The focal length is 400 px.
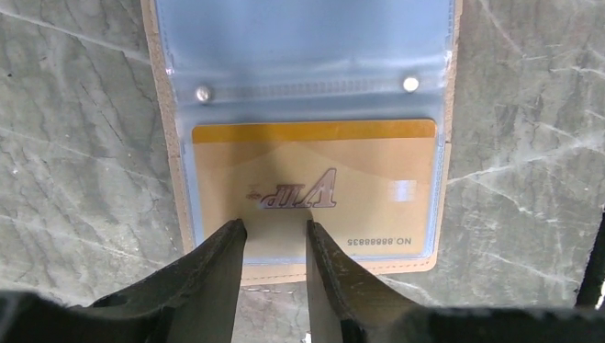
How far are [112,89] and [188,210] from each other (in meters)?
0.051

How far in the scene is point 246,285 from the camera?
0.544 ft

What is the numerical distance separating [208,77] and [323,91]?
3.9 cm

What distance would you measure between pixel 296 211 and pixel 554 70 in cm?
11.2

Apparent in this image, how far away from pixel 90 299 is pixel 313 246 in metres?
0.110

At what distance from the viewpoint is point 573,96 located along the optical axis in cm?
15.9

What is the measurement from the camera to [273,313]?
0.577 ft

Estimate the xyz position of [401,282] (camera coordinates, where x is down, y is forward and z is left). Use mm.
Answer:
(50, 179, -45)

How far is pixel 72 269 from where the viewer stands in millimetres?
157

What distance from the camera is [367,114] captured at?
142 millimetres

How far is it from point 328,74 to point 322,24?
16mm

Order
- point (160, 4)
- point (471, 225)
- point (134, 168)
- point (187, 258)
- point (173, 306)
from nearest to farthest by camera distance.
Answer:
point (173, 306)
point (187, 258)
point (160, 4)
point (134, 168)
point (471, 225)

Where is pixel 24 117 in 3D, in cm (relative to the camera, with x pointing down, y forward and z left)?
(-1.9, 13.5, 9.8)

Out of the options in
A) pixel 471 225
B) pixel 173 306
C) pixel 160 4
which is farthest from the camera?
pixel 471 225

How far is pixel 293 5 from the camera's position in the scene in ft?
0.424

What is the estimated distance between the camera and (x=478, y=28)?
5.72 inches

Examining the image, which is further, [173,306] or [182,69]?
[182,69]

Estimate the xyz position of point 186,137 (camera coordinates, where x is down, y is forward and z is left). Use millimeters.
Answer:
(-12, 140, 41)

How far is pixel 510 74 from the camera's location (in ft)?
0.501

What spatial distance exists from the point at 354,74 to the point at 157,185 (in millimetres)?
84

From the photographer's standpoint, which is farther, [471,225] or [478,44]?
[471,225]

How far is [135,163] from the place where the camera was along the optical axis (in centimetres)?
14.6

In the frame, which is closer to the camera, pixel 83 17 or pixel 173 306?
pixel 173 306
